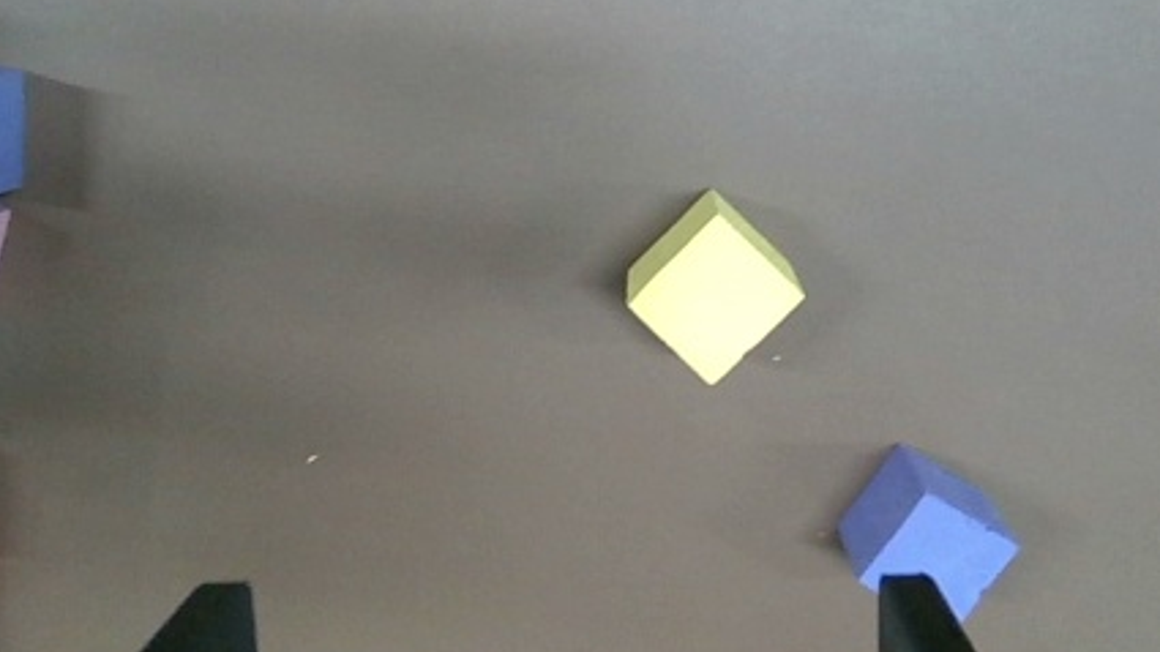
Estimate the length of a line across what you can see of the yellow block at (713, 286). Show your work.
Actual size: about 6.8 cm
Opposite edges: (661, 339), (764, 237)
Size in the image = sqrt((764 - 661)^2 + (339 - 237)^2) = 145 px
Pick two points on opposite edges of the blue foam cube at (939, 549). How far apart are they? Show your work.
Actual size: about 7.7 cm
Opposite edges: (863, 493), (988, 585)
Size in the image = sqrt((988 - 863)^2 + (585 - 493)^2) = 155 px
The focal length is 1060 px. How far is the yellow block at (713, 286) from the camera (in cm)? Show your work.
Depth = focal length * actual size / size in the image = 1060 * 6.8 / 145 = 49.7 cm
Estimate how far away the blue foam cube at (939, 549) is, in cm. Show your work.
Depth = focal length * actual size / size in the image = 1060 * 7.7 / 155 = 52.7 cm
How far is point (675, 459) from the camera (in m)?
0.58
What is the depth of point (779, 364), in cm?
56.6
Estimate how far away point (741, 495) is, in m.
0.58
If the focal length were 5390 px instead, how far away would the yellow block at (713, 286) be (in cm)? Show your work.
Depth = focal length * actual size / size in the image = 5390 * 6.8 / 145 = 252.8 cm
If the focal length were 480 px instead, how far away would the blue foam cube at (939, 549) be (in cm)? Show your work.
Depth = focal length * actual size / size in the image = 480 * 7.7 / 155 = 23.8 cm
